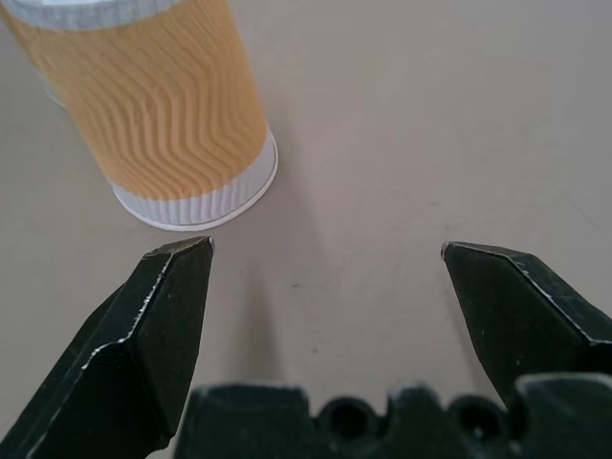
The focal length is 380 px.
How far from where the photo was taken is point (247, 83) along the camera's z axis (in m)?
0.131

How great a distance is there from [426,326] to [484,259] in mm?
47

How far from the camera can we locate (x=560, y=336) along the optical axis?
0.062 meters

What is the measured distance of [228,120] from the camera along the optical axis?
12.7cm

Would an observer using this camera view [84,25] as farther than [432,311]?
No

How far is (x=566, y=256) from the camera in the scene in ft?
0.447

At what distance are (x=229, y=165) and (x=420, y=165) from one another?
0.079m

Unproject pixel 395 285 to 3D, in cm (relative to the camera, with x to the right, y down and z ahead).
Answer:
(3.3, 2.0, 13.2)

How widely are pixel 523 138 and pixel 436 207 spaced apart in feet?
0.186

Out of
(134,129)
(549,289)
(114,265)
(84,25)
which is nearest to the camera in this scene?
(549,289)

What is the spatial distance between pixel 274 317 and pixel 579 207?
12.5cm

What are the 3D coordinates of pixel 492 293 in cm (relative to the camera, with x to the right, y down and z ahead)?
(4.1, 1.4, 8.0)

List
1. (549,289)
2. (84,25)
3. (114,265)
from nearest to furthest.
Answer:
(549,289) < (84,25) < (114,265)

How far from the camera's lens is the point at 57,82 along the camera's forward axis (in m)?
0.104

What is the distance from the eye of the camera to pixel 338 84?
18.6 centimetres

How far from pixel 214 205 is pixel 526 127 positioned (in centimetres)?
14.0

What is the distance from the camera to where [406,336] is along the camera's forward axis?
0.122 meters

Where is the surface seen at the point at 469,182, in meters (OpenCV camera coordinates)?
(0.068, -0.019, 0.154)

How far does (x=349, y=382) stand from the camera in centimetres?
11.6

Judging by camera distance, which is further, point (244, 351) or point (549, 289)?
point (244, 351)

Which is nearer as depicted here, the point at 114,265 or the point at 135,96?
the point at 135,96

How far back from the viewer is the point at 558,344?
0.205 ft

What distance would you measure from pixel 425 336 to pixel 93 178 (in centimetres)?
14.3
